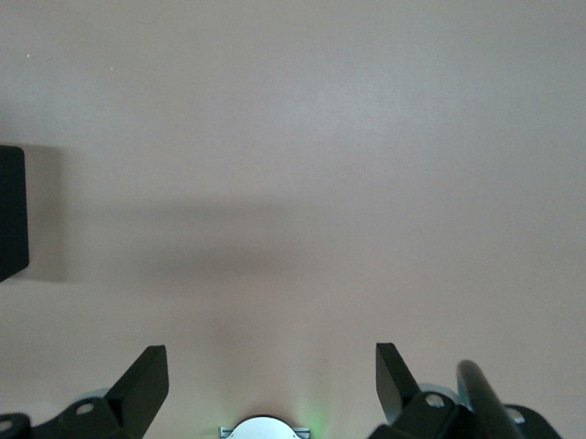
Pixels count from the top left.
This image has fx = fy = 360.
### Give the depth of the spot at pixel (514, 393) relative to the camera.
About 0.695 meters.

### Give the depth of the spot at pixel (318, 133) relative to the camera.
About 0.597 meters.

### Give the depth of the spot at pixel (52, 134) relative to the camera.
About 0.598 meters.

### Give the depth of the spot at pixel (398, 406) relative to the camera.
About 0.121 meters.

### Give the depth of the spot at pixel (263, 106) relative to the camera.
About 0.588 meters.

